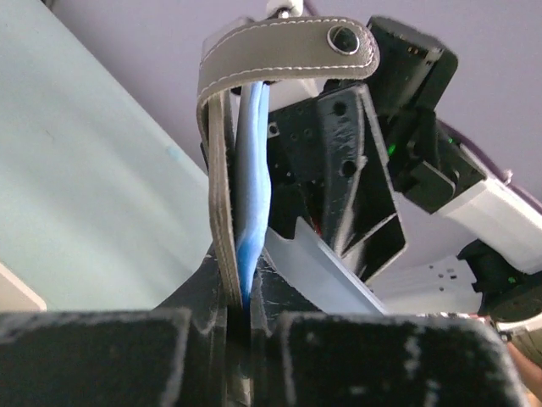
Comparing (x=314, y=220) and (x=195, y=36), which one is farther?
(x=195, y=36)

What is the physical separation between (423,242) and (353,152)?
64.0 cm

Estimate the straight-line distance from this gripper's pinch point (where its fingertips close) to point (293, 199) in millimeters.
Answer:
87

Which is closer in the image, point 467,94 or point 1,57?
point 1,57

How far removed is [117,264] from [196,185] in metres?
0.274

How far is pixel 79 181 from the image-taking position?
51.3 cm

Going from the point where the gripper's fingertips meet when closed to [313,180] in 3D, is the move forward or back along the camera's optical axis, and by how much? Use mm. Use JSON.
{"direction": "forward", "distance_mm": 79}

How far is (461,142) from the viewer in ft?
1.156

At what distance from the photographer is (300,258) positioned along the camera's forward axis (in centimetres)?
18.3

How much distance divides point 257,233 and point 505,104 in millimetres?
687

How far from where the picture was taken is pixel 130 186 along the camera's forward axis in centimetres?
58.3

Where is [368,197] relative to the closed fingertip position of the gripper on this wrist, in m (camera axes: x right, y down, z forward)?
(0.068, -0.022, 0.066)

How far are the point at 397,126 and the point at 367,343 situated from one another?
27.7cm

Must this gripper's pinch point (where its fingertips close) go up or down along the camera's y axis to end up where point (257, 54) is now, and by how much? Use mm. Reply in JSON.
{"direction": "up", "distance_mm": 56}

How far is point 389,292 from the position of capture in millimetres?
484

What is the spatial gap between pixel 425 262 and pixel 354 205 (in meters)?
0.649

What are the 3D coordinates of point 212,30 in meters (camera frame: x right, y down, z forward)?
(-0.115, -0.337, 0.702)

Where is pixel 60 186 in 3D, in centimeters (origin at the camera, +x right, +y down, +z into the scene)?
(-29.2, -2.3, 48.4)

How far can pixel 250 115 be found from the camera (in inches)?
4.00

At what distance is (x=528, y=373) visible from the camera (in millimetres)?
1206

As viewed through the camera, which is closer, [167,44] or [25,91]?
[25,91]

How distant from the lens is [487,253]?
1.508ft

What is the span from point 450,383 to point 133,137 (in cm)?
69.7

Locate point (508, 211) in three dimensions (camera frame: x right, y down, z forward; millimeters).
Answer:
(226, 8, 361)

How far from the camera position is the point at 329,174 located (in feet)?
0.661

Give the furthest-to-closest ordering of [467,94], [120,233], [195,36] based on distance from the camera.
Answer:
[195,36] → [467,94] → [120,233]

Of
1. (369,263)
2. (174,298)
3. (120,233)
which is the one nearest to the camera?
(174,298)
